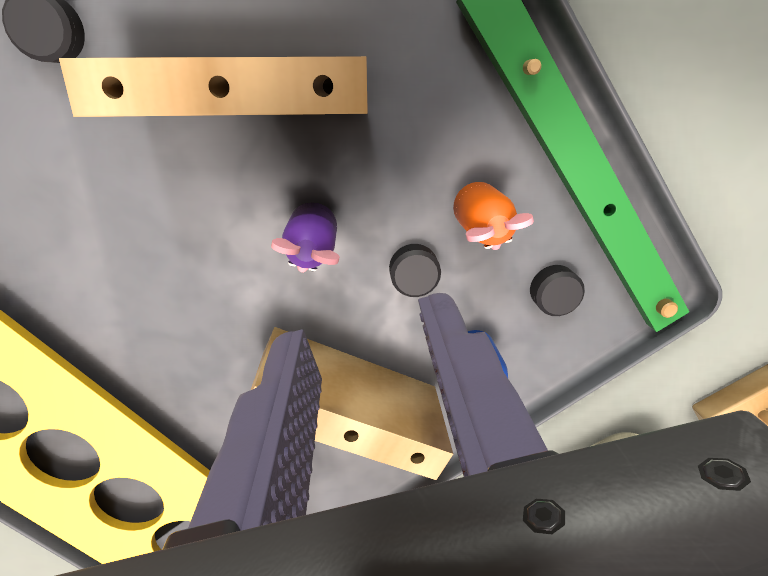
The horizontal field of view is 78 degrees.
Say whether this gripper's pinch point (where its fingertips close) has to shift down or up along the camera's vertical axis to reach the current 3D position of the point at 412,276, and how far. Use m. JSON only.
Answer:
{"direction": "up", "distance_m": 0.022}

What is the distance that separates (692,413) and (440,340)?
0.269m

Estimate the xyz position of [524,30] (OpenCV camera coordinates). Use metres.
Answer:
(0.059, -0.109, 0.199)

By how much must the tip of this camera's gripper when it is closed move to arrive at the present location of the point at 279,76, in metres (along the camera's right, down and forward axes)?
(-0.030, -0.088, 0.007)

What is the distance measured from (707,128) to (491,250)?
120mm

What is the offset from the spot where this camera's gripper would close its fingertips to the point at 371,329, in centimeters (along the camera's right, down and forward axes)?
(-0.2, 0.6, 11.0)

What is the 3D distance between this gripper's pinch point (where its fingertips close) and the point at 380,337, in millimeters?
113

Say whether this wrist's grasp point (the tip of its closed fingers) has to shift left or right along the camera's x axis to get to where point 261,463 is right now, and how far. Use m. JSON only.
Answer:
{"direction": "left", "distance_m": 0.020}

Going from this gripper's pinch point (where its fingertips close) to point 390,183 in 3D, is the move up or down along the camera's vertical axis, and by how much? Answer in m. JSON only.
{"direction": "up", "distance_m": 0.068}

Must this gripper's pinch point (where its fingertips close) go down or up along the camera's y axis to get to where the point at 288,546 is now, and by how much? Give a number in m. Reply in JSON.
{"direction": "down", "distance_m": 0.016}

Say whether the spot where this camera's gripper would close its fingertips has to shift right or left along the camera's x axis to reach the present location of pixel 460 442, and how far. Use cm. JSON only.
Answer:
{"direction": "right", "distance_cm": 1.9}

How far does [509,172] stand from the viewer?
0.232 metres

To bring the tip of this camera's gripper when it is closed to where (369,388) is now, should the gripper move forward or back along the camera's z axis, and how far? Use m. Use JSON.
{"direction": "forward", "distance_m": 0.094}

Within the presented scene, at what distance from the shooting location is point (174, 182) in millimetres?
225

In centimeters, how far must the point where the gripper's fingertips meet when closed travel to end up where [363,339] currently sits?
11.3

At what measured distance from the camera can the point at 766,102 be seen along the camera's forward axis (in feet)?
0.756

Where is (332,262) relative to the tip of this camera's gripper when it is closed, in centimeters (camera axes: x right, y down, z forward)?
(-1.7, -2.7, 4.6)

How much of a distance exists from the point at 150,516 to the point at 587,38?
0.364m

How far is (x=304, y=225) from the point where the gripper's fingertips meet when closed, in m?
0.072

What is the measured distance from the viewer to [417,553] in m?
0.054
